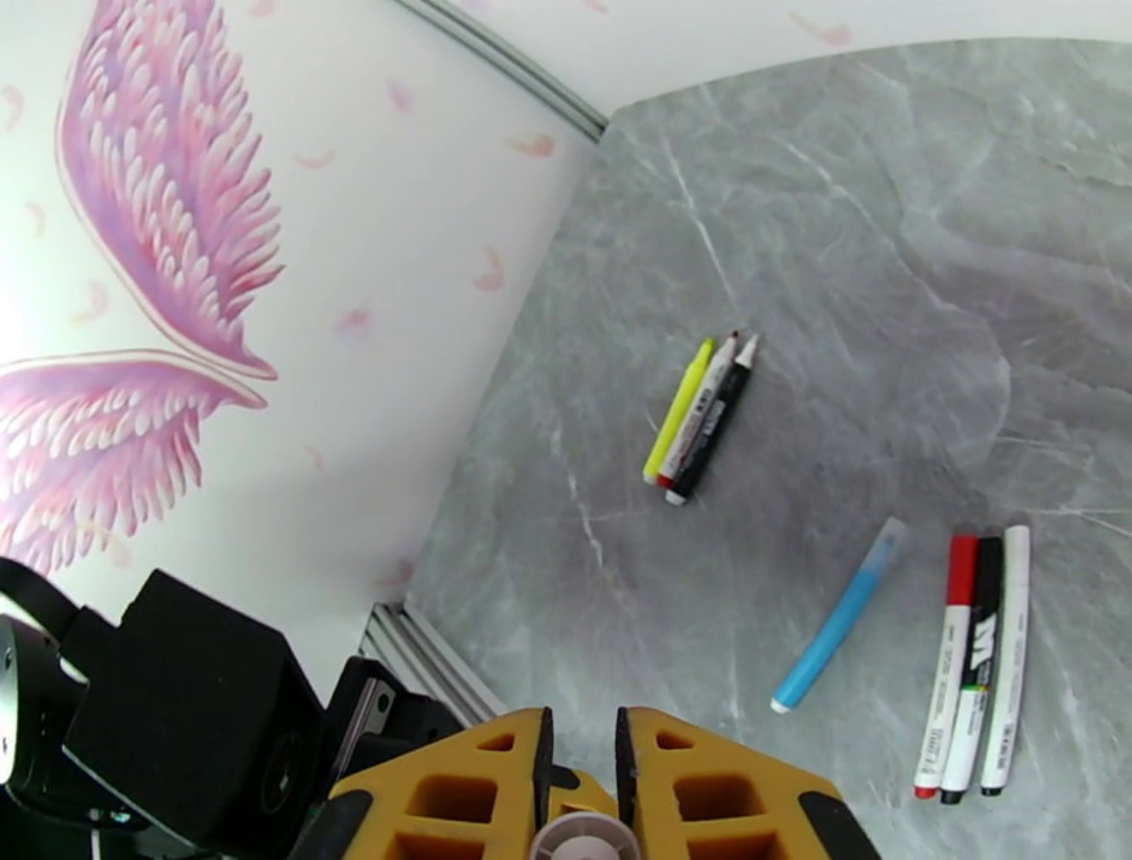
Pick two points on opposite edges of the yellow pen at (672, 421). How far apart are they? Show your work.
Real span ≈ 12.3 cm
Edges: (646, 481), (710, 338)
Apparent span = √((710 − 646)² + (481 − 338)²) = 157 px
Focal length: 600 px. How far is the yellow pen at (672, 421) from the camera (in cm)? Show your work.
Distance from the camera = focal length × real span / apparent span = 600 × 12.3 / 157 = 47.0 cm
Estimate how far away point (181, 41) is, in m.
0.441
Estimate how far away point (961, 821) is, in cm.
21.0
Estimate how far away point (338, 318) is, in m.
0.647
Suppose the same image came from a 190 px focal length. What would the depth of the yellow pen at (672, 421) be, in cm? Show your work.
Distance from the camera = focal length × real span / apparent span = 190 × 12.3 / 157 = 14.9 cm
